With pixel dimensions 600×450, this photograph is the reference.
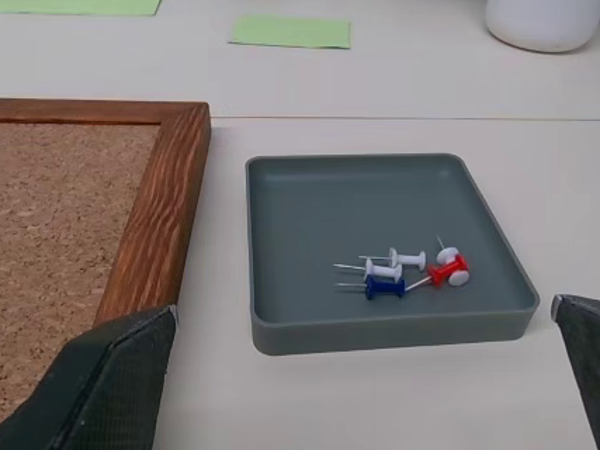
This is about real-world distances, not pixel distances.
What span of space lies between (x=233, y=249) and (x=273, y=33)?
0.228 m

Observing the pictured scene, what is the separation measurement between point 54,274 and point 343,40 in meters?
0.275

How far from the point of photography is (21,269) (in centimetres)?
18.1

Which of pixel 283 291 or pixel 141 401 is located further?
pixel 283 291

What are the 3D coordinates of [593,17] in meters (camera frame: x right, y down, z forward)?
(0.204, -0.143, 0.386)

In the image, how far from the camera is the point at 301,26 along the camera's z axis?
15.95 inches

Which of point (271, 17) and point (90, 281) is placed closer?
point (90, 281)

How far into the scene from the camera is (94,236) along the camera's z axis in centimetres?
19.4

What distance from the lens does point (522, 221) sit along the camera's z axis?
0.240 meters

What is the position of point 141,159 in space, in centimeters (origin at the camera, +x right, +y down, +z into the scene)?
(-6.5, -2.7, 23.3)

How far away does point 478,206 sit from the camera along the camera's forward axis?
23.2 cm

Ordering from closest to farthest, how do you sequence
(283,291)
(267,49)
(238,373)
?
1. (238,373)
2. (283,291)
3. (267,49)

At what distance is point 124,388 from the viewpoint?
75mm

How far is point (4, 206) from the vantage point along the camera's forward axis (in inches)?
8.10

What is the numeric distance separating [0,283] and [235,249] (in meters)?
0.080

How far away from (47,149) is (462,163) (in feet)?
0.588

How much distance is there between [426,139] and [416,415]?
0.169m

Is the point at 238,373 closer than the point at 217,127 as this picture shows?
Yes

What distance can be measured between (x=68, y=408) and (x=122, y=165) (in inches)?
7.01

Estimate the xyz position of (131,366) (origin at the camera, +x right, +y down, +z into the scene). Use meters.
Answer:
(-0.024, 0.020, 0.078)

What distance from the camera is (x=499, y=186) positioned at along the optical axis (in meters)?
0.261

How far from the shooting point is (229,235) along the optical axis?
219mm

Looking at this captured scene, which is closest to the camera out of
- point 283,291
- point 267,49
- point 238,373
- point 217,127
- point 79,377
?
point 79,377
